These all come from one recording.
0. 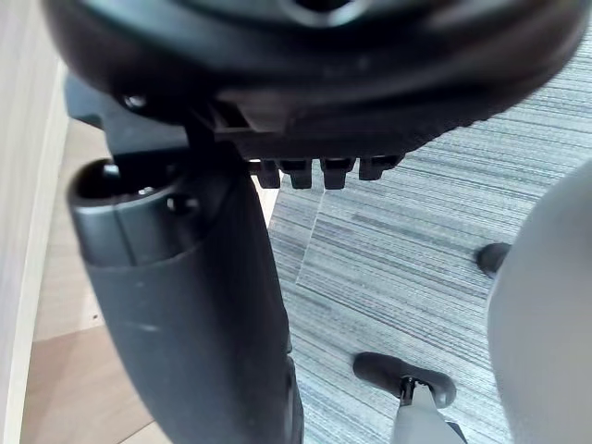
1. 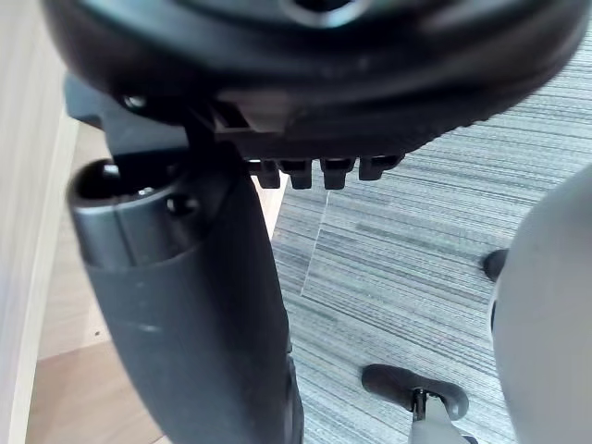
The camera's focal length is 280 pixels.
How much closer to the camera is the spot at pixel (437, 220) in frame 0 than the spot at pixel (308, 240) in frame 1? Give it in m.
0.109
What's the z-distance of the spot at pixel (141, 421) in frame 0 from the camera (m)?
0.533
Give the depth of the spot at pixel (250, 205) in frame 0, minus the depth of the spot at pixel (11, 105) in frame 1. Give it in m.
-0.242
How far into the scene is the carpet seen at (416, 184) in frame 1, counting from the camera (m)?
0.563
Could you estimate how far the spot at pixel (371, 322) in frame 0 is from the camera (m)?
0.590
